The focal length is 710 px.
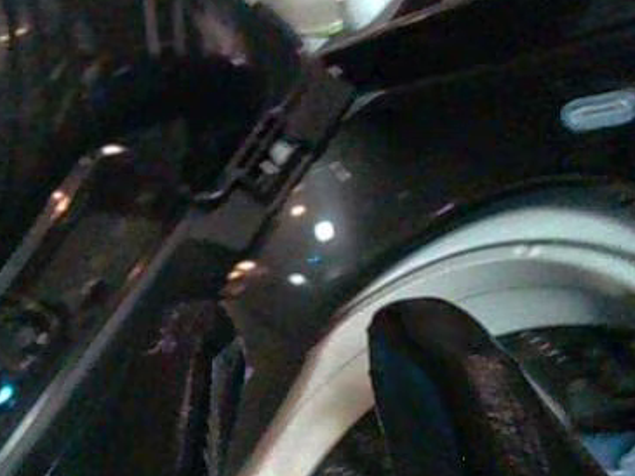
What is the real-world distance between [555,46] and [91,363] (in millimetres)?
306

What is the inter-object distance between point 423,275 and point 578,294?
0.317 feet

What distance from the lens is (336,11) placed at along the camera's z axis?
1.138 meters

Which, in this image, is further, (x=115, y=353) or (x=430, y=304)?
(x=115, y=353)

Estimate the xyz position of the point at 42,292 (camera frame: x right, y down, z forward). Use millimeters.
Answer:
(-150, 30, 374)

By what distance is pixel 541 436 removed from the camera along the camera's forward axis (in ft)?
0.223

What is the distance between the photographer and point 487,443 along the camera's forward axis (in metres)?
0.068

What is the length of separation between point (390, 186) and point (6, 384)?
10.52 inches

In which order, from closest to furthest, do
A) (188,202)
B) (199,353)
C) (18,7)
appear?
(199,353), (18,7), (188,202)

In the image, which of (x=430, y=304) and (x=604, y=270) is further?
(x=604, y=270)

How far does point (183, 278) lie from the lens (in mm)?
418

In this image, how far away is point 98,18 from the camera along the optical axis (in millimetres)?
369

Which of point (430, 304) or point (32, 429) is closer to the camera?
point (430, 304)

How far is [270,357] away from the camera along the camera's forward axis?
49.4 centimetres

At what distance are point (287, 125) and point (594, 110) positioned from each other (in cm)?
17.0

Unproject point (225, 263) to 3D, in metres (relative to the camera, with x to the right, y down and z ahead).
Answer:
(-0.057, 0.016, 0.430)

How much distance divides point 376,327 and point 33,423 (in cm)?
34.1

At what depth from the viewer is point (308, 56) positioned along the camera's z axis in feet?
1.447

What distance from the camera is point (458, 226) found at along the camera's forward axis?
1.539 ft

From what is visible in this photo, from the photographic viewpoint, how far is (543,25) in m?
0.384

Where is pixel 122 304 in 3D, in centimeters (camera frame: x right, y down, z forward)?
(-11.3, 3.9, 40.2)

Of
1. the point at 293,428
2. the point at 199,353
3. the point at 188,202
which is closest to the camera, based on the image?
the point at 199,353

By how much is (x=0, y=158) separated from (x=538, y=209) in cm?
30.4
